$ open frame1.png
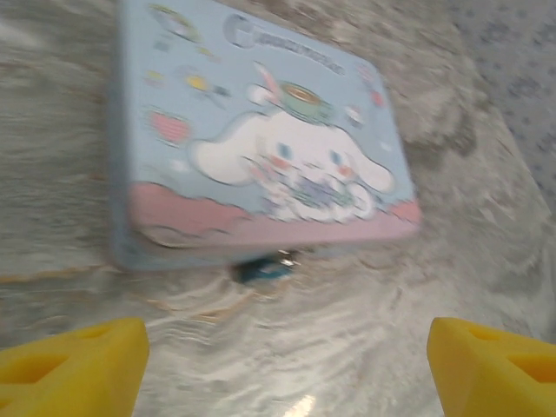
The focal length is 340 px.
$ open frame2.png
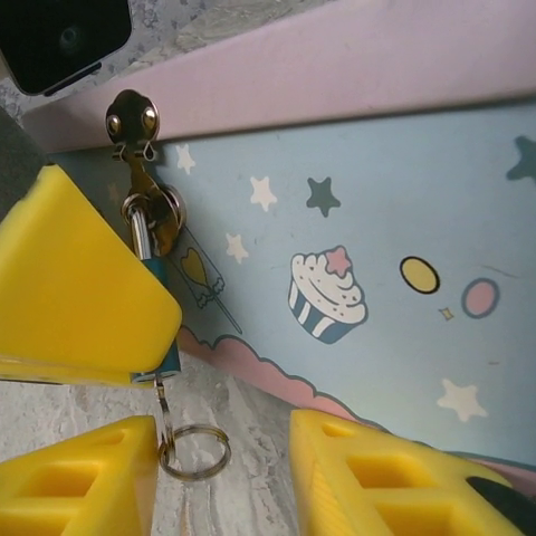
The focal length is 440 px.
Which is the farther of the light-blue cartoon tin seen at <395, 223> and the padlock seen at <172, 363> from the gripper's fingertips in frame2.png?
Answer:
light-blue cartoon tin
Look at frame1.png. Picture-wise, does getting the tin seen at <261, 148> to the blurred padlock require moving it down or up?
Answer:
down
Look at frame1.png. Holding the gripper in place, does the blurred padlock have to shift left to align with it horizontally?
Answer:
No.
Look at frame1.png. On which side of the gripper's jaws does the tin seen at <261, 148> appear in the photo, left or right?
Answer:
left
